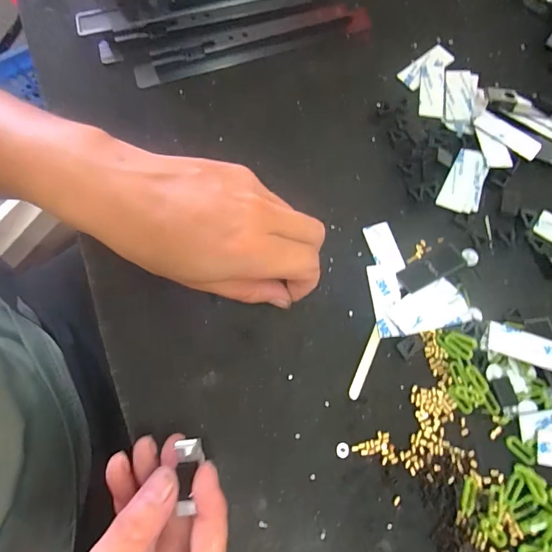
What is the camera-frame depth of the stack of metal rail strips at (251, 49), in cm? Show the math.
Opposite edges: (134, 72), (366, 11)
Real size across the line of sight ~ 20.6 cm
Size in pixels = sqrt((366 - 134)**2 + (72 - 11)**2) = 240 px
Focal length ~ 370 px
Distance from the camera = focal length * real size / size in pixels = 370 * 20.6 / 240 = 31.8 cm
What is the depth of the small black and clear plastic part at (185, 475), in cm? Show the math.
Opposite edges: (189, 438), (191, 516)
Real size across the line of sight ~ 4.4 cm
Size in pixels = sqrt((191 - 189)**2 + (516 - 438)**2) = 78 px
Distance from the camera = focal length * real size / size in pixels = 370 * 4.4 / 78 = 20.9 cm
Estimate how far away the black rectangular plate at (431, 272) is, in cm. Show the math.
Opposite edges: (398, 281), (460, 252)
Real size across the line of sight ~ 5.0 cm
Size in pixels = sqrt((460 - 398)**2 + (281 - 252)**2) = 68 px
Distance from the camera = focal length * real size / size in pixels = 370 * 5.0 / 68 = 27.2 cm
